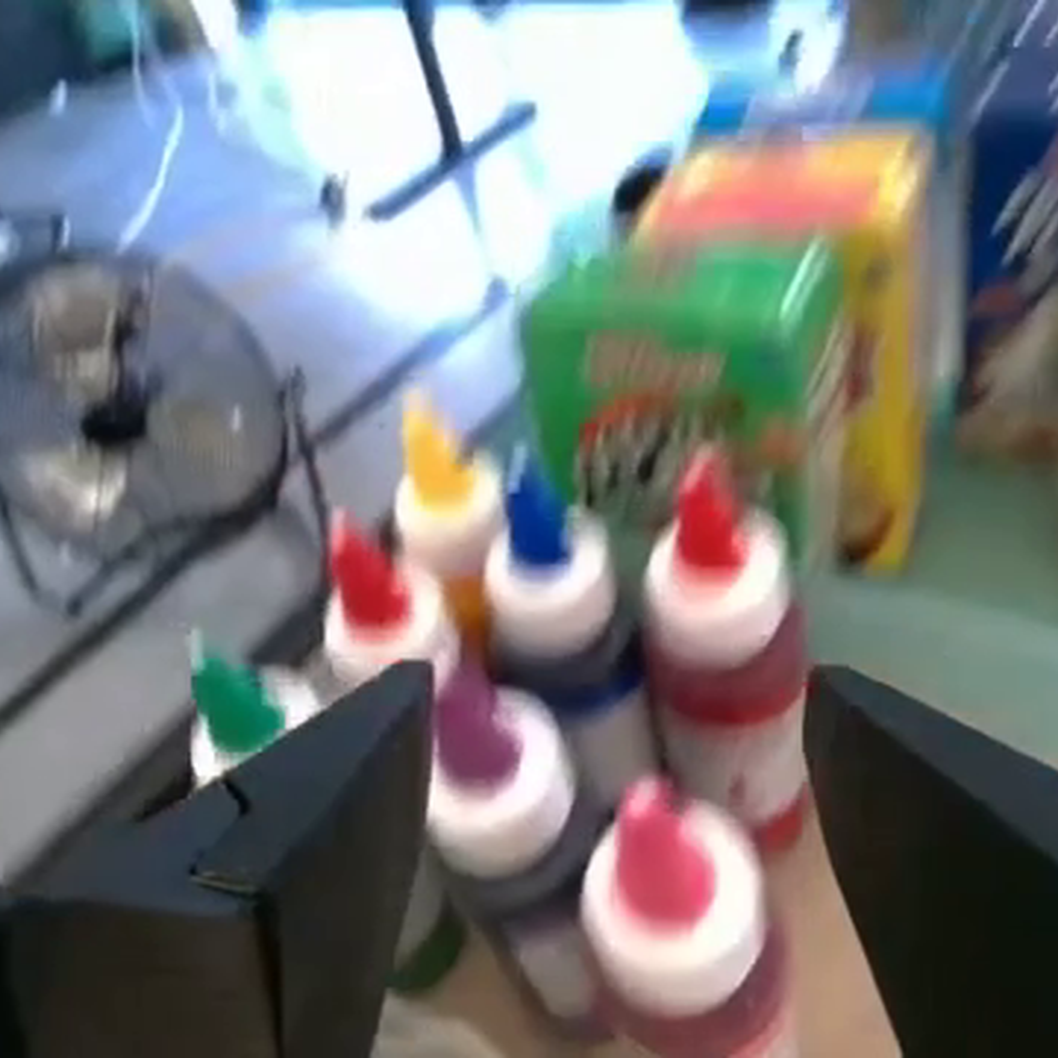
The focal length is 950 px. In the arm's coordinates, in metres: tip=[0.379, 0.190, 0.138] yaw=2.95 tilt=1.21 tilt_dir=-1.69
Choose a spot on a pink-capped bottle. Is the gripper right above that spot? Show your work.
Pink-capped bottle: pixel (686, 944)
Where the gripper would land: (651, 861)
Offset right in the image ≈ 0.003 m
Offset up in the image ≈ -0.005 m
Image right, in the arm's axes = (cos(yaw), sin(yaw)) = (cos(2.95), sin(2.95)) = (-0.982, 0.190)
Image up, in the arm's axes = (-sin(yaw), cos(yaw)) = (-0.190, -0.982)
Move = offset right × image right + offset up × image up = 0.003 × (-0.982, 0.190) + (-0.005) × (-0.190, -0.982) = (-0.002, 0.005) m
Target = tip + move = (0.379, 0.190) + (-0.002, 0.005) = (0.377, 0.195) m
Distance to move = √((-0.002)² + 0.005²) = 0.005 m
Lined up (within 0.02 m)? 0.005 < 0.02, so yes
